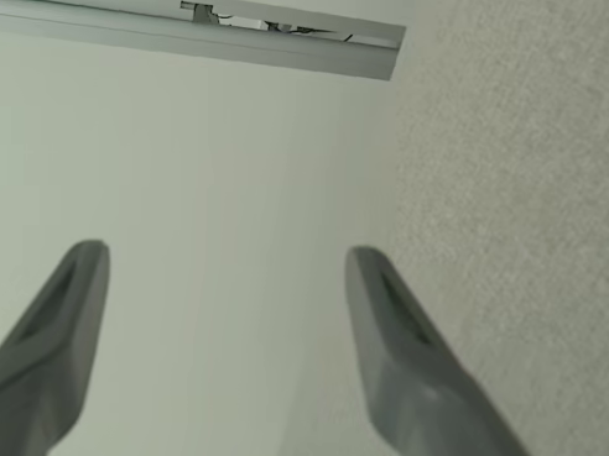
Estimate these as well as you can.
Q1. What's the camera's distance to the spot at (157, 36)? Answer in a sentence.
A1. The camera is separated from the spot at (157, 36) by 63.8 cm.

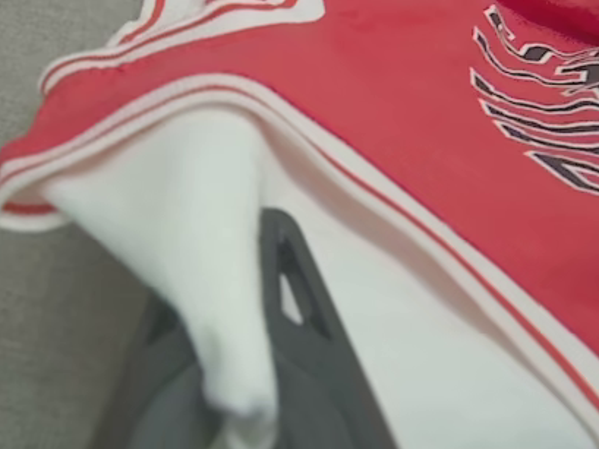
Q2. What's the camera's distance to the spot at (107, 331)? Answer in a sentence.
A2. The camera is separated from the spot at (107, 331) by 16.8 cm.

